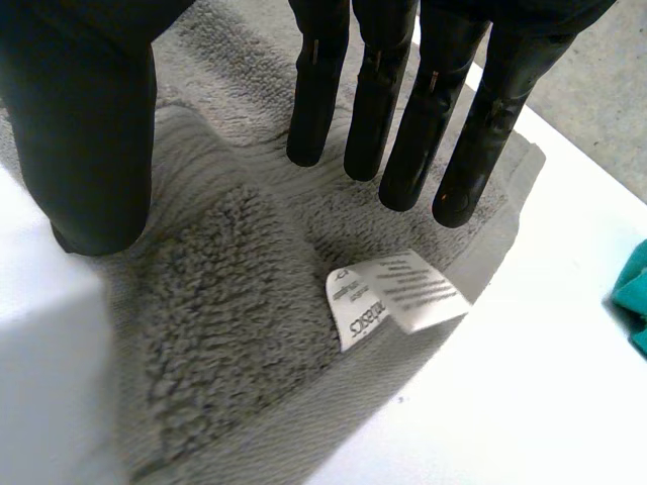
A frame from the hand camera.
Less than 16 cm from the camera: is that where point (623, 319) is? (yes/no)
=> no
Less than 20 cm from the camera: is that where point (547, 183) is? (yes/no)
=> no
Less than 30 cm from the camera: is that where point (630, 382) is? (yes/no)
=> yes
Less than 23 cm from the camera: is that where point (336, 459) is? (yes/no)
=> yes
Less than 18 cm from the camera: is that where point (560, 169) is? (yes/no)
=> no
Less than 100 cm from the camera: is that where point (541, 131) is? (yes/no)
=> yes
